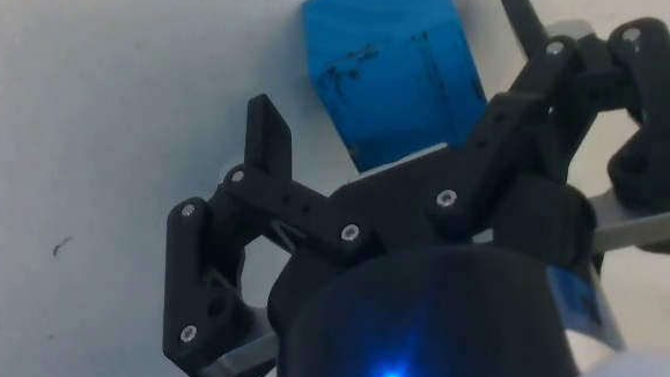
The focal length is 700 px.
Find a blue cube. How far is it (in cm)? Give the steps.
Position in the image: (388, 56)
Opposite edges: (318, 96), (464, 35)
Size in pixels = √((464 − 318)² + (96 − 35)²) = 158 px
Real size ≈ 4.8 cm
Depth = focal length × real size ÷ size in pixels = 700 × 4.8 ÷ 158 = 21.3 cm
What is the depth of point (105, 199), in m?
0.32
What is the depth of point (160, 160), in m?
0.30
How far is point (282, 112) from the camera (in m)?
0.29
